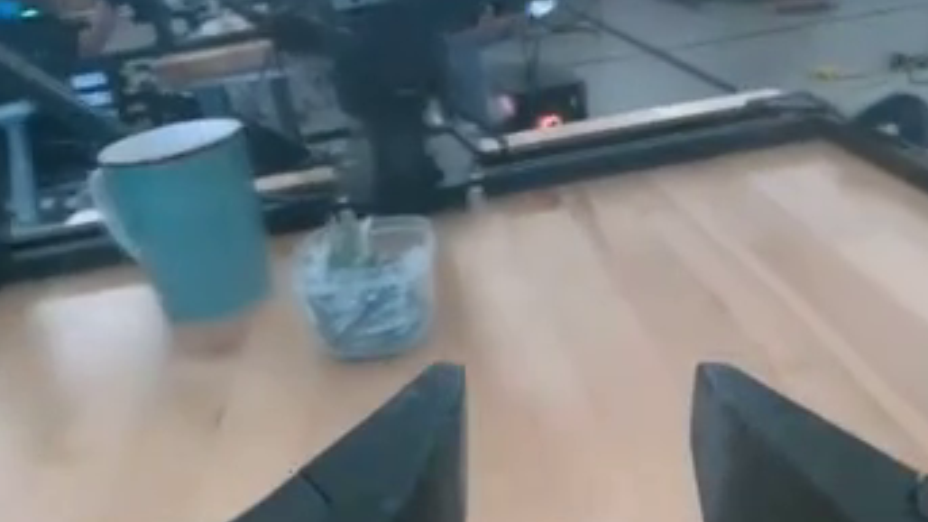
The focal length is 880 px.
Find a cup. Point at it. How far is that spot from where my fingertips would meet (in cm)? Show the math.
Where the fingertips would meet: at (590, 412), depth ≈ 10.9 cm
Cup: at (169, 185), depth ≈ 56.1 cm
Ahead = object depth − fingertip depth = 56.1 − 10.9 = 45.2 cm
Right of the fingertips ≈ -22.5 cm
Down from the fingertips ≈ -6.8 cm
Total distance = √(ahead² + right² + down²) = √(45.2² + (-22.5)² + (-6.8)²) = 50.9 cm
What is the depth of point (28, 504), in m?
0.430
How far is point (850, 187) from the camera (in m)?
0.670
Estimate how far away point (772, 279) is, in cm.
54.0
